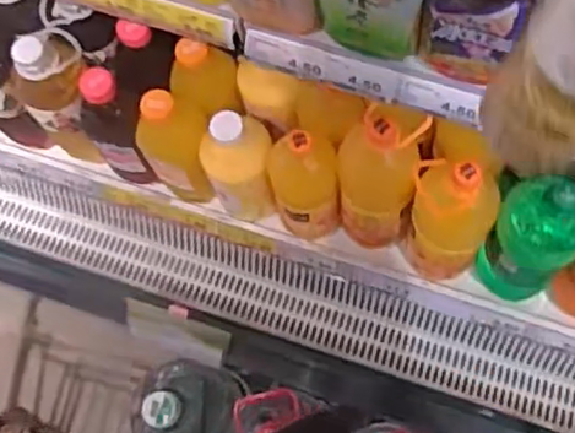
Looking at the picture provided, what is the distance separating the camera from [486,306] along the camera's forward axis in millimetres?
1102

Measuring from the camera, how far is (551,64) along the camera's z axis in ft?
1.101

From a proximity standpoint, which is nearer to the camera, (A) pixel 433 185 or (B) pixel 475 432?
(A) pixel 433 185

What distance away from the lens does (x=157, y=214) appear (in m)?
1.187

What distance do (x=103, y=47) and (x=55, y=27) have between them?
2.46 inches

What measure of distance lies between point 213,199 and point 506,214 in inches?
17.06

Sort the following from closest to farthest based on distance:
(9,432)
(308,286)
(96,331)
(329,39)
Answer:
(9,432)
(329,39)
(308,286)
(96,331)

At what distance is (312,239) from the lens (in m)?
1.123

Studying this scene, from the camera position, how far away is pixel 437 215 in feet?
2.877

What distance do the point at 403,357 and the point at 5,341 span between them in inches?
29.63

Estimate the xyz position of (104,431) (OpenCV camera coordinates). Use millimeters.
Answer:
(-312, 367, 1469)

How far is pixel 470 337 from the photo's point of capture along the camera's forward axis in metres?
1.154

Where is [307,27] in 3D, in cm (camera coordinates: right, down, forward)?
(1.9, -17.9, 75.5)

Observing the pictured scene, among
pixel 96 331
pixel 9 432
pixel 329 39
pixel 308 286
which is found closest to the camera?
pixel 9 432

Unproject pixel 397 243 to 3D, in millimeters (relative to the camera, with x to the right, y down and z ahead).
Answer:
(147, 35, 1074)

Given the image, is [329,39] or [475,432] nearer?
[329,39]

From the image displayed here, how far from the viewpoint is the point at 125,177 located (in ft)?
3.816

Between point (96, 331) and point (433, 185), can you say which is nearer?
point (433, 185)

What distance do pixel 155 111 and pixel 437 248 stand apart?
374 mm

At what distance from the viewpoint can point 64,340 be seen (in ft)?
4.998

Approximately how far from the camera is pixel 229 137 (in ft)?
3.139

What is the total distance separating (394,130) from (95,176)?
535 millimetres

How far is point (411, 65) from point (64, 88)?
0.501 metres
